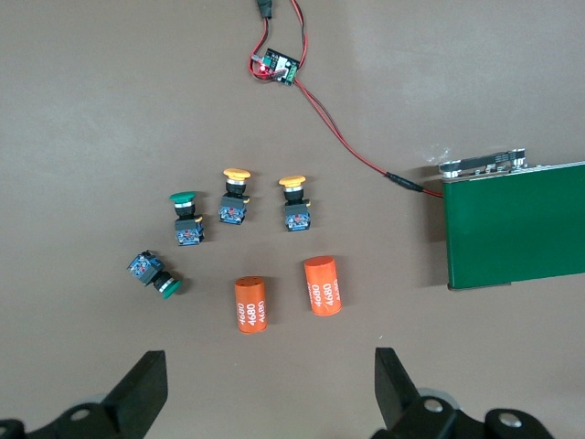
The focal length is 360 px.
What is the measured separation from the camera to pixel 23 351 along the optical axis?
61.6 cm

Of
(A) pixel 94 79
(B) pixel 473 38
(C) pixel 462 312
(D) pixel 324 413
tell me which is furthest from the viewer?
(D) pixel 324 413

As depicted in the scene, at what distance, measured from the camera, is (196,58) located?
19.74 inches

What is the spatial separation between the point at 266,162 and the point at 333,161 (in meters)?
0.10

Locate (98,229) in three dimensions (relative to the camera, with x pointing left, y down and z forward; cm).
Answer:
(31.6, 0.9, 56.4)

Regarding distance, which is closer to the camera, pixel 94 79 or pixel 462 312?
pixel 94 79

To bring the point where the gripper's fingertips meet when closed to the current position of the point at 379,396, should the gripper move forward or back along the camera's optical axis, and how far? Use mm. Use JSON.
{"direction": "back", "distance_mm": 24}

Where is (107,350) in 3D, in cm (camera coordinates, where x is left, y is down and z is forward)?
(32.7, 22.1, 61.1)

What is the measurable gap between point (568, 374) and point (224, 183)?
644mm

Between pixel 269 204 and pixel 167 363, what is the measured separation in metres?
0.33

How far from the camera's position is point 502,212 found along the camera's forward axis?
0.46 metres

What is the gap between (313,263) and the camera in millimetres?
533

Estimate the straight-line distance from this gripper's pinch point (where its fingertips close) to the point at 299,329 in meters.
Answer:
0.44

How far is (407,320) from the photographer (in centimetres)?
57.7

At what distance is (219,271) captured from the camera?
1.881ft

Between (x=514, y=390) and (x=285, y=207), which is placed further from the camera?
(x=514, y=390)

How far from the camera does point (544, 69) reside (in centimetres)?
48.6

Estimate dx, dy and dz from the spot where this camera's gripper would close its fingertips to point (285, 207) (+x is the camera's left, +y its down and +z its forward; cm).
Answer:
(0.4, -8.6, 35.2)

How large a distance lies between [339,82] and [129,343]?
0.55 m

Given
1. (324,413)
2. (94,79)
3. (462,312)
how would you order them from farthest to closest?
(324,413)
(462,312)
(94,79)

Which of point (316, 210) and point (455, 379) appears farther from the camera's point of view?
point (455, 379)

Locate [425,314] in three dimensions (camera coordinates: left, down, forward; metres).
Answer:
(-0.211, 0.147, 0.573)

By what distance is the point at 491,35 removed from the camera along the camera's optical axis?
18.87 inches

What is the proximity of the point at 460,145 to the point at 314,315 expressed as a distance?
34.4 centimetres

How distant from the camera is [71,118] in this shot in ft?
1.73

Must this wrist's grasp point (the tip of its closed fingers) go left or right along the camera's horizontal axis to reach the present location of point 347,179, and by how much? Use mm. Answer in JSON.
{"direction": "right", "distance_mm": 89}

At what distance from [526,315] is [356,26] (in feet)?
1.69
